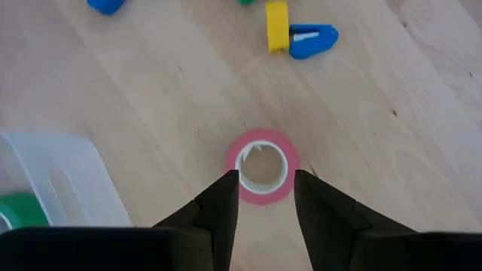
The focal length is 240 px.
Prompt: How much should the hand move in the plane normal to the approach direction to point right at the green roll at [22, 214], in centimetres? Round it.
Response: Go 21 cm left and 8 cm down.

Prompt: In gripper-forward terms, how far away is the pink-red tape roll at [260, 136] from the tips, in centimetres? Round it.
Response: 9 cm.

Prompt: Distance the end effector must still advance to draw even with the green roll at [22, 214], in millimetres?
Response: Looks like 82 mm.

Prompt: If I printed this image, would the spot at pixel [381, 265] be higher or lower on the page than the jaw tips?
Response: The spot at pixel [381, 265] is lower in the image.

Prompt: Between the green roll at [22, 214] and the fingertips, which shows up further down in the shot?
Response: The green roll at [22, 214] is further down in the shot.

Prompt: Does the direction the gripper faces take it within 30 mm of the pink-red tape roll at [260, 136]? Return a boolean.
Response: True

